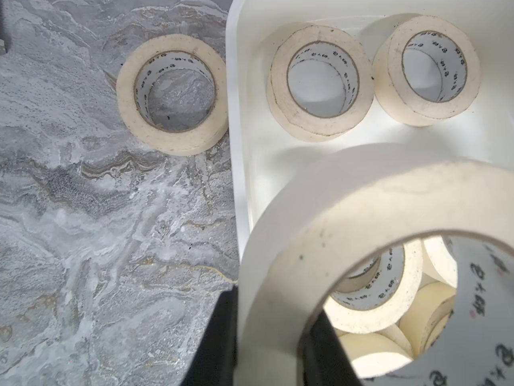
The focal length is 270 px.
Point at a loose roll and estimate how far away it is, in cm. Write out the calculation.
Pixel: (180, 140)
Edge pixels: (169, 35), (173, 154)
Span in pixels = sqrt((173 - 169)^2 + (154 - 35)^2) = 119 px
Actual span: about 11.6 cm
Distance = focal length * actual span / span in pixels = 270 * 11.6 / 119 = 26.3 cm
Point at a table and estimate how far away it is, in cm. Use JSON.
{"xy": [17, 243], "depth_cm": 26.6}
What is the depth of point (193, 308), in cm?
27.7
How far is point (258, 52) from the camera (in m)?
0.313
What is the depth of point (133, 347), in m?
0.266
